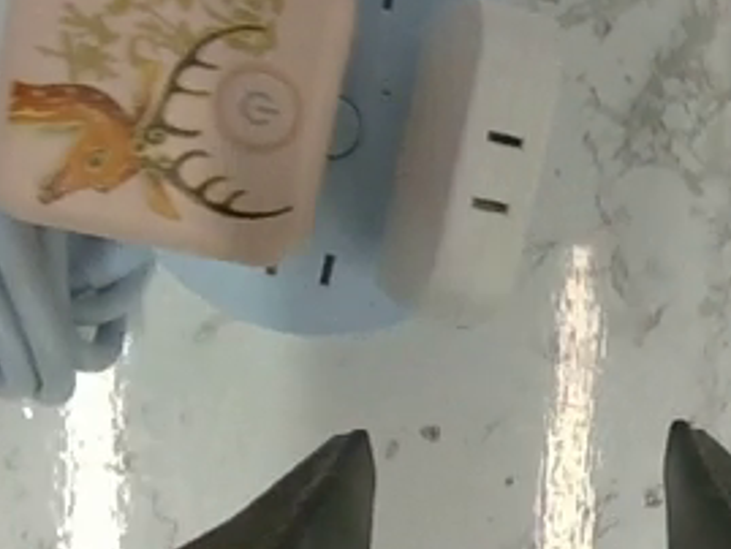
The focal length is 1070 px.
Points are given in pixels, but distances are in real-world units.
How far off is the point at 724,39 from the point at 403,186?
4.61 inches

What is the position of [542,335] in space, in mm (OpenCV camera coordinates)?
(50, 17, 296)

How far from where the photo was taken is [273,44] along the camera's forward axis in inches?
7.57

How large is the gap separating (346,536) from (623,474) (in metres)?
0.193

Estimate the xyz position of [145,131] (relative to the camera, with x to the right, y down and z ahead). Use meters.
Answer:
(-0.037, -0.024, 0.193)

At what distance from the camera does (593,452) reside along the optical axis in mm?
303

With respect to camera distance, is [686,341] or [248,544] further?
[686,341]

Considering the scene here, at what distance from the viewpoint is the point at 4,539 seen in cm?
29.1

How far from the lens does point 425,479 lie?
0.982 feet

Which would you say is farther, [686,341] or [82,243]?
[686,341]

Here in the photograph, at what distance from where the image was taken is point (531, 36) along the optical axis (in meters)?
0.200

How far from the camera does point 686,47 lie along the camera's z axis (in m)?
0.289

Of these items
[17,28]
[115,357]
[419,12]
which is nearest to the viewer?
[17,28]

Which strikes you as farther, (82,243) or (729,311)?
(729,311)

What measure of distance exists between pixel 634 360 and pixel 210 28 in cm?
16.4

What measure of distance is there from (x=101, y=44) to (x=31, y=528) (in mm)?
153

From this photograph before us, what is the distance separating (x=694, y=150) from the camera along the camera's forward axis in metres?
0.293

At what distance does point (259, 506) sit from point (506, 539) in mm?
203

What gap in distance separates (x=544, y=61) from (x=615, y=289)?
4.43 inches

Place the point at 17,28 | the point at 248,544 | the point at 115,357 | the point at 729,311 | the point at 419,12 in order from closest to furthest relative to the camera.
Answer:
the point at 248,544 → the point at 17,28 → the point at 419,12 → the point at 115,357 → the point at 729,311

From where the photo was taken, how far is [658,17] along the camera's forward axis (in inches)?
11.28

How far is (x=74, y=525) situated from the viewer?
29.2cm

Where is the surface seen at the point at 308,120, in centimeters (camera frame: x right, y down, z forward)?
(-1.0, -2.7, 19.4)
